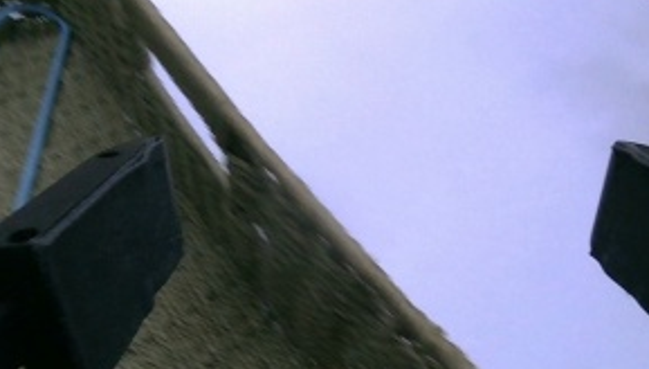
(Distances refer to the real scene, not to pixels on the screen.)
What's the spatial distance between the spot at (546, 68) and the spot at (486, 19)? Reply in plain English.
They're about 0.08 m apart.
Depth of the spot at (562, 19) minus depth of the spot at (465, 102)? Reply in plain English.
Roughly 0.12 m.
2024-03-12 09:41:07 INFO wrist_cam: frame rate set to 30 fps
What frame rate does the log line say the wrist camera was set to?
The log says the frame rate was set to 30 fps.
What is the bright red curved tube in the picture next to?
The curved tube is blue, not red.
Estimate how far from the lens the spot at (423, 109) is. Reply in plain English.
0.37 m from the camera.
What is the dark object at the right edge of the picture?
A black gripper finger.
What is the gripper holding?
Nothing, its jaws are open.
